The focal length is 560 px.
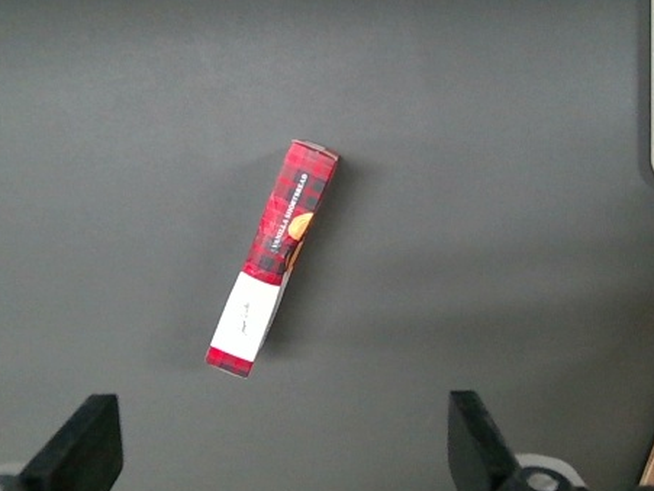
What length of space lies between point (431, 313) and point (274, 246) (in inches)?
7.44

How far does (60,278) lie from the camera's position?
0.578m

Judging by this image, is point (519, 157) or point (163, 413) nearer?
point (519, 157)

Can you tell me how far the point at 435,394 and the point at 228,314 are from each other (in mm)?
245

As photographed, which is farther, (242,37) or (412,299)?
(412,299)

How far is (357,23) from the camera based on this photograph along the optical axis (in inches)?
20.69

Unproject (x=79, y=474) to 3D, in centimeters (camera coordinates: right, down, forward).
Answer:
(-5.2, 4.8, 11.9)

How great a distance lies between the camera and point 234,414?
0.601 m

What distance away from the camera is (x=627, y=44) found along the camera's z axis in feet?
1.723

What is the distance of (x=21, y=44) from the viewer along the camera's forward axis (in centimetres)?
53.6

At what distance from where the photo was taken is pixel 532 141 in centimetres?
54.2

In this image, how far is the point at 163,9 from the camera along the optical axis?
527 millimetres

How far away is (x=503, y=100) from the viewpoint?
53.6cm

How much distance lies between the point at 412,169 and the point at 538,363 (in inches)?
9.42

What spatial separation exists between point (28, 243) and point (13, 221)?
0.086 ft

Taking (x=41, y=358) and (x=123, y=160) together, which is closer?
(x=123, y=160)

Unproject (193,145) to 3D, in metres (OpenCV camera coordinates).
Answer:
(-0.132, -0.099, 0.551)

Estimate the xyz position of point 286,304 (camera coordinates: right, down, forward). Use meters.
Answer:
(-0.042, 0.060, 0.580)

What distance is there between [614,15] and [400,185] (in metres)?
0.256

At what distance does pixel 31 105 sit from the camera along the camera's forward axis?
21.51 inches

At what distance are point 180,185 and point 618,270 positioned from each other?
445 millimetres
